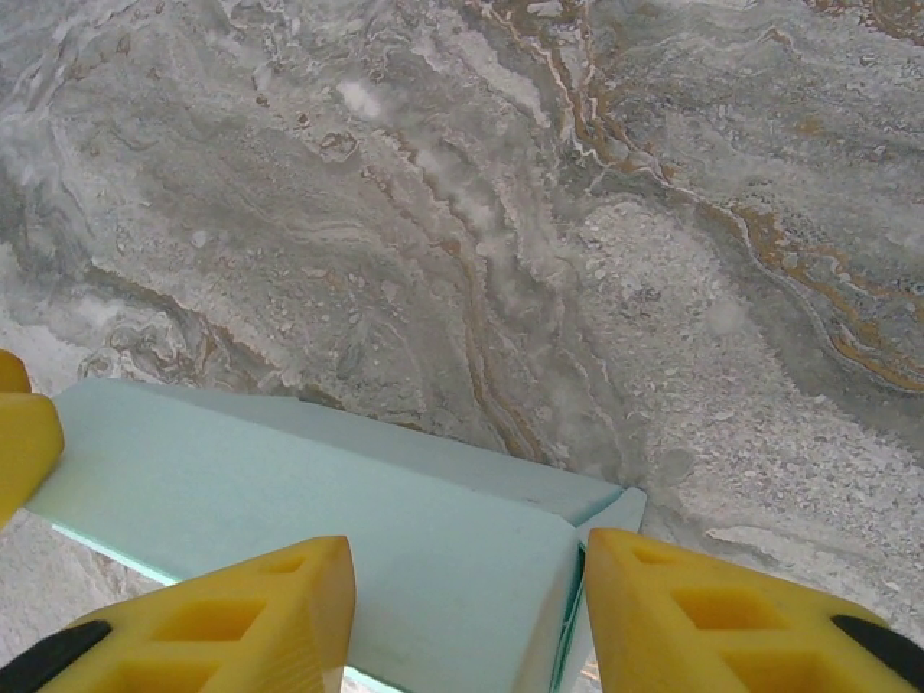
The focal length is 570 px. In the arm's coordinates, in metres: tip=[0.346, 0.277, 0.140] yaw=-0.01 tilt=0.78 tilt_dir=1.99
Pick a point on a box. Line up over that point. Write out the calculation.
Box: at (289, 491)
Where the gripper would land: (495, 553)
Gap right in the image ~ -0.049 m
Gap up in the image ~ 0.012 m
Image right, in the arm's axes = (cos(yaw), sin(yaw)) = (cos(-0.01), sin(-0.01)) = (1.000, -0.010)
Image up, in the arm's axes = (-sin(yaw), cos(yaw)) = (0.010, 1.000)
Move = gap right * image right + gap up * image up = -0.049 * (1.000, -0.010) + 0.012 * (0.010, 1.000) = (-0.049, 0.012) m
New position = tip + move = (0.346, 0.277) + (-0.049, 0.012) = (0.297, 0.289) m
Distance to move = sqrt((-0.049)**2 + 0.012**2) = 0.050 m
Already lined up (within 0.02 m)? 0.050 >= 0.02, so no
